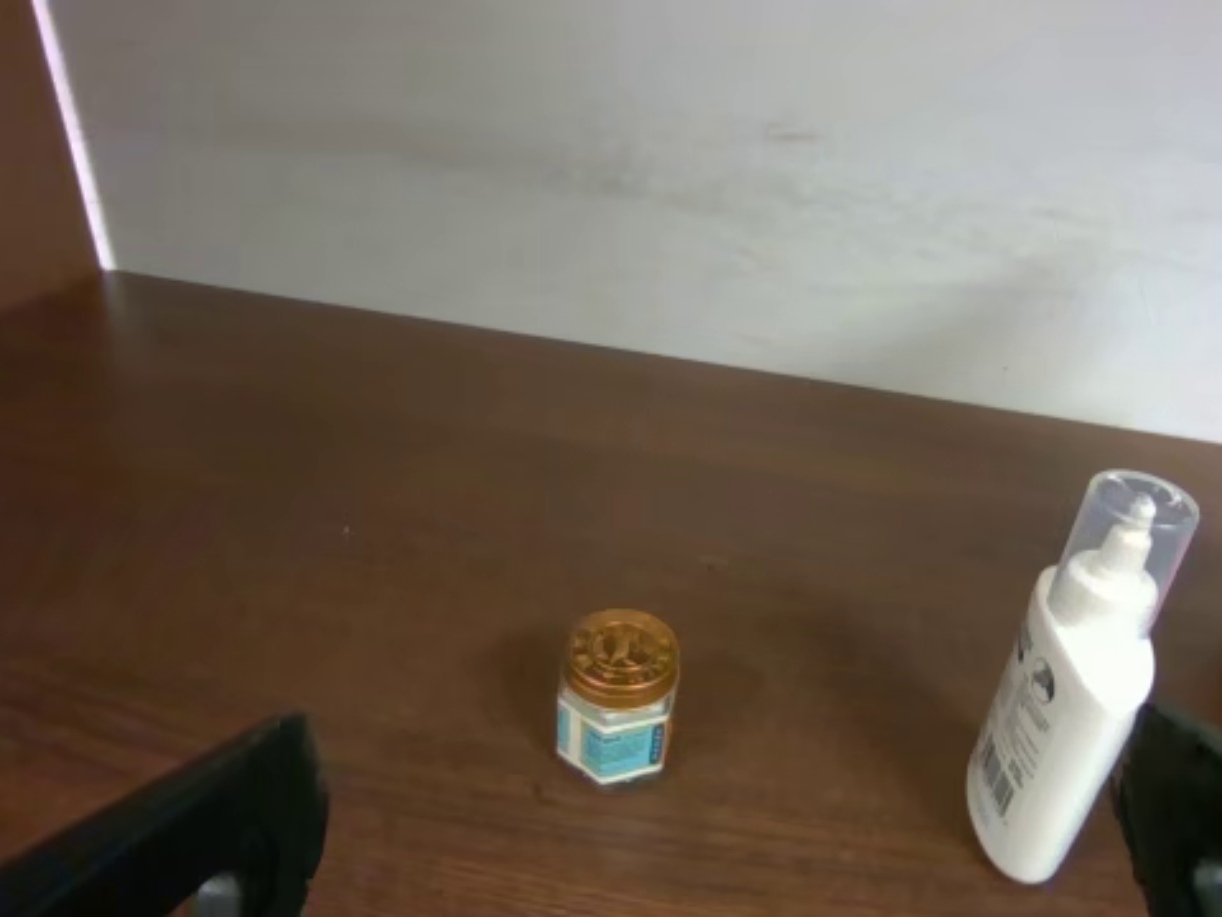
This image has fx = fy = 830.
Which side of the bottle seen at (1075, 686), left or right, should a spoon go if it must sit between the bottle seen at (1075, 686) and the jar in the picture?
left
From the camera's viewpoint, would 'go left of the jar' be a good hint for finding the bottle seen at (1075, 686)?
no
